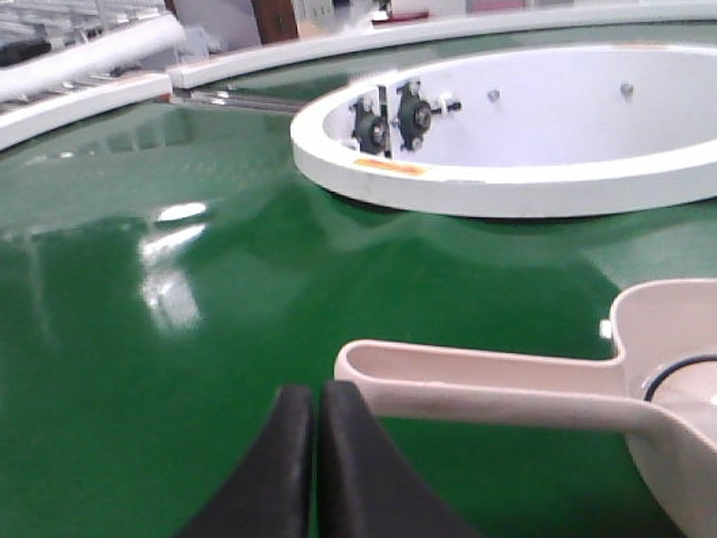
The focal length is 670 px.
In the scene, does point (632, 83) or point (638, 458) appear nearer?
point (638, 458)

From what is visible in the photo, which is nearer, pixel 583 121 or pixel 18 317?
pixel 18 317

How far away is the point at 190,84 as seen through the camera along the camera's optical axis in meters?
1.332

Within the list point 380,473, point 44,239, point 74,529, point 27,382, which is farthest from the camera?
point 44,239

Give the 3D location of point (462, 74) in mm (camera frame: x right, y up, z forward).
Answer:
(164, 312, 1082)

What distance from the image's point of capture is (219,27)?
6.653 feet

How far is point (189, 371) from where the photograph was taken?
428mm

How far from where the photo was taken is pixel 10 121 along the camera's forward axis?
103.6 cm

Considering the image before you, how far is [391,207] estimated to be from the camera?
0.631 metres

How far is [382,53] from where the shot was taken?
1.501 meters

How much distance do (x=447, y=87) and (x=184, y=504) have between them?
882mm

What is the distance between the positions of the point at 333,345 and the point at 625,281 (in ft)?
0.683

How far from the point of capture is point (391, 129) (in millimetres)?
1030

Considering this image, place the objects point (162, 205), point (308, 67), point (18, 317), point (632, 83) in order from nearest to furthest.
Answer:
point (18, 317) < point (162, 205) < point (632, 83) < point (308, 67)

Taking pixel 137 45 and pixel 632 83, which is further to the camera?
pixel 137 45

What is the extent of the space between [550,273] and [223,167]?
46.0cm

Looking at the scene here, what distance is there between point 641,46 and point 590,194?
0.585 metres

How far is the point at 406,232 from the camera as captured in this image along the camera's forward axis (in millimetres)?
587

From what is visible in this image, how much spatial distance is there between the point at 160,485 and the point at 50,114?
3.092ft

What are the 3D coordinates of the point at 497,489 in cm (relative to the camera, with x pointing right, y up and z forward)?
(6.4, -10.2, 31.7)

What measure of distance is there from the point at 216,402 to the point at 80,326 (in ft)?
0.533

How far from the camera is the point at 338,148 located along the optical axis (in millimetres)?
705

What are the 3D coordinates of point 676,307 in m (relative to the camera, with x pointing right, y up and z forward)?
(0.171, -0.021, 0.377)
